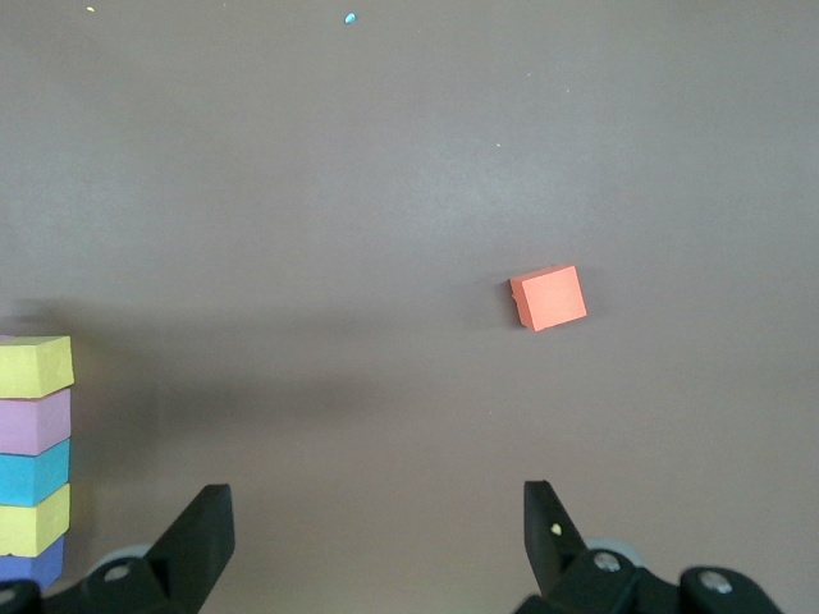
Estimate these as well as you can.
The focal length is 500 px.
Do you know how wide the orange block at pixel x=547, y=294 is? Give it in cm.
7.1 cm, roughly.
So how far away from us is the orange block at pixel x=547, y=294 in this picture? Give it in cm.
Close to 54.7 cm.
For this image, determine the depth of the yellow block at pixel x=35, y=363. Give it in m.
I'd estimate 0.542 m.
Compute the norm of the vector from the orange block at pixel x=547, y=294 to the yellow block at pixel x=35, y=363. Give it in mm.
Just about 571 mm.
